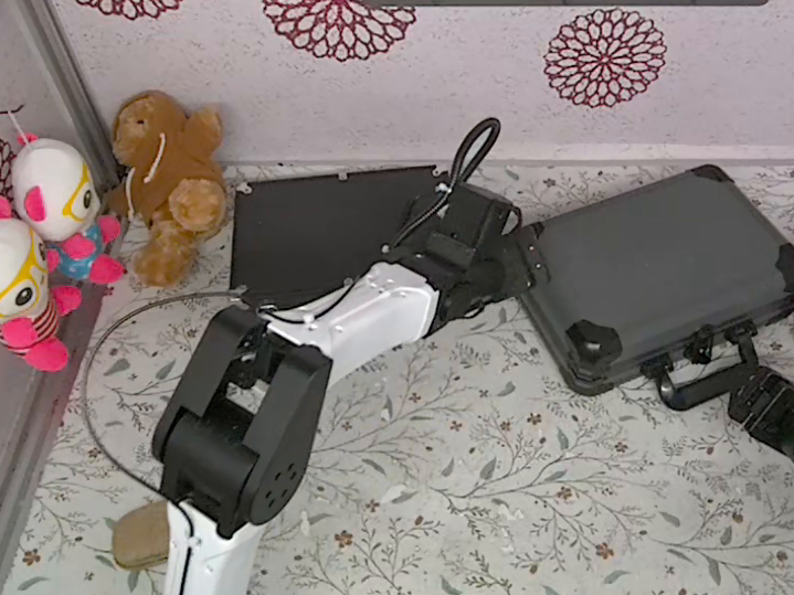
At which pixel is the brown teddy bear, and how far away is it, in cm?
(173, 190), 100.2 cm
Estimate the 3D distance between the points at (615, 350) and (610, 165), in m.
0.416
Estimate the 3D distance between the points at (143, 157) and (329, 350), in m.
0.668
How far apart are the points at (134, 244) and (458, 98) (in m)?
0.503
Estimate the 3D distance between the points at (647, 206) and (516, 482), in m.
0.388
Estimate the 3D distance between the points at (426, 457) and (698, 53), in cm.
66.1
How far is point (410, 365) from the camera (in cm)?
102.1
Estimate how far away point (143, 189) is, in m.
1.126
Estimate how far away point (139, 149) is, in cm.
111.9
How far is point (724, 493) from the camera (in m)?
0.920
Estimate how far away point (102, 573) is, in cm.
86.4
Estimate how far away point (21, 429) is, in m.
1.021
